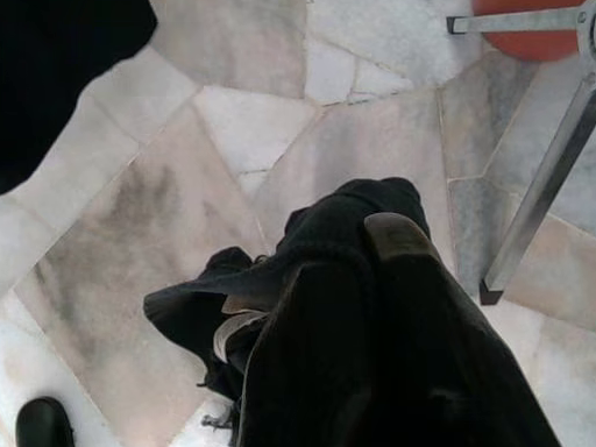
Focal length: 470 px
### Is the spot at pixel (198, 187) less than 400 mm away from where the picture was taken?
Nope

### Need the closer of the spot at pixel (389, 222) and the spot at pixel (94, 279) to the camera.
From the camera's viewpoint, the closer of the spot at pixel (389, 222) and the spot at pixel (94, 279) is the spot at pixel (389, 222).

### Less than 870 mm from the camera: is that where the spot at pixel (577, 318) is?
Yep

### i need the depth for the spot at pixel (392, 279)
Answer in millimeters.
The z-distance from the camera to the spot at pixel (392, 279) is 72 mm.

### Need depth of the spot at pixel (390, 2) from the camera. Answer in millimeters.
From the lens, the spot at pixel (390, 2) is about 735 mm away.

### How far away from the viewer does the spot at pixel (232, 79) sit in millimeters?
The camera depth at the spot at pixel (232, 79) is 712 mm.

### How far is the spot at pixel (392, 279) to the spot at pixel (232, 79) in millimeters?
The estimated distance from the spot at pixel (232, 79) to the spot at pixel (392, 279) is 688 mm.

